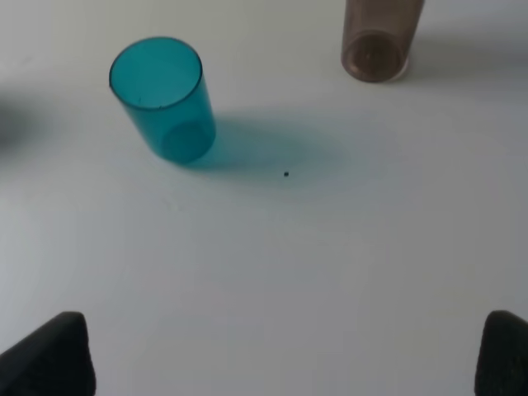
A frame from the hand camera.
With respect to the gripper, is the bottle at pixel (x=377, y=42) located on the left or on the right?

right

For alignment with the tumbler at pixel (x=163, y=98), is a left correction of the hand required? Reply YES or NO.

YES

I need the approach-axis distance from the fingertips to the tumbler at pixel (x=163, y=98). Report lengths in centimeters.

36.8cm

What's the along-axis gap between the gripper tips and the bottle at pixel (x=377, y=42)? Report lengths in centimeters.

36.2cm

